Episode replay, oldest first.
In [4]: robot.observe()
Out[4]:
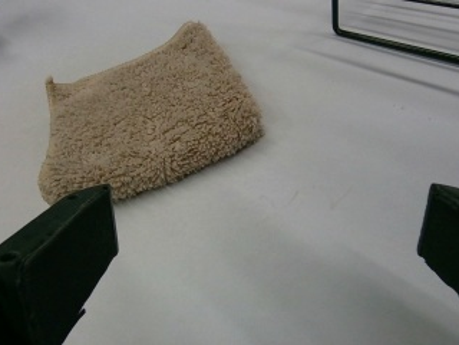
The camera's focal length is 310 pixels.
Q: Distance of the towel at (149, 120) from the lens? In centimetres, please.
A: 19.4
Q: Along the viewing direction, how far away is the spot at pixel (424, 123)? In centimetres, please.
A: 16.2
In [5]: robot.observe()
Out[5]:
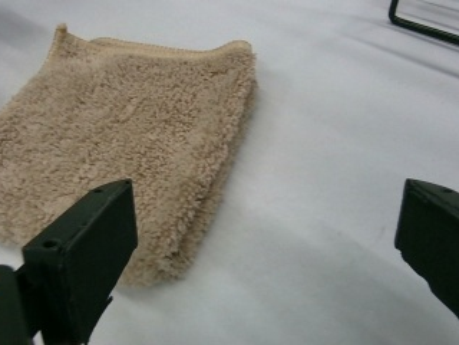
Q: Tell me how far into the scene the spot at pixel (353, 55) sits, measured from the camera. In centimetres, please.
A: 18.4
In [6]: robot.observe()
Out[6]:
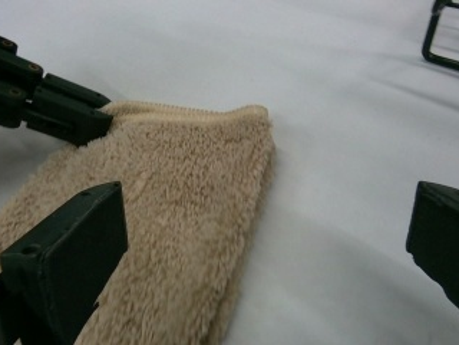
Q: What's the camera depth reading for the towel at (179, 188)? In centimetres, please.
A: 14.8
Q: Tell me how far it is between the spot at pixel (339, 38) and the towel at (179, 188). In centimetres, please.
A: 14.2
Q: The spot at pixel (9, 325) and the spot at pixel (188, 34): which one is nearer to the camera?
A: spot at pixel (9, 325)
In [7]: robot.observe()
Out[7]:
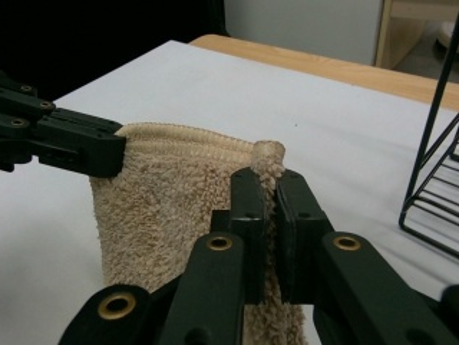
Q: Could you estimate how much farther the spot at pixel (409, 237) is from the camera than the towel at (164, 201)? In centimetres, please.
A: 9.9
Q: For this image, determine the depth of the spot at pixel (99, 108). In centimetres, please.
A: 49.7
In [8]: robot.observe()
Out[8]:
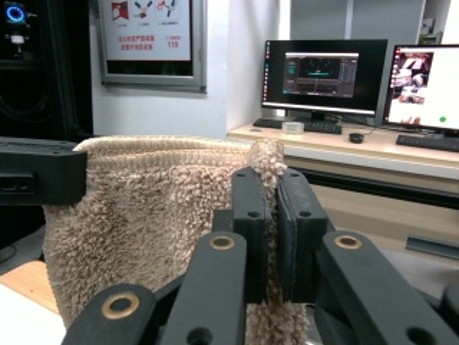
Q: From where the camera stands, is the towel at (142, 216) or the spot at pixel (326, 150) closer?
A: towel at (142, 216)
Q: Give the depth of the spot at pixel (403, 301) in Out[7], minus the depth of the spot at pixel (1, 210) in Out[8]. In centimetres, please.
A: -153.5
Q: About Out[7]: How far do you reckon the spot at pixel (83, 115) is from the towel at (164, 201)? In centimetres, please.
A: 6.8
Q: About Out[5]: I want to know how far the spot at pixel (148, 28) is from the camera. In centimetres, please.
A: 22.8
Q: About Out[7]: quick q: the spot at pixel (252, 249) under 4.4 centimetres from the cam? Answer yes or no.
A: No.
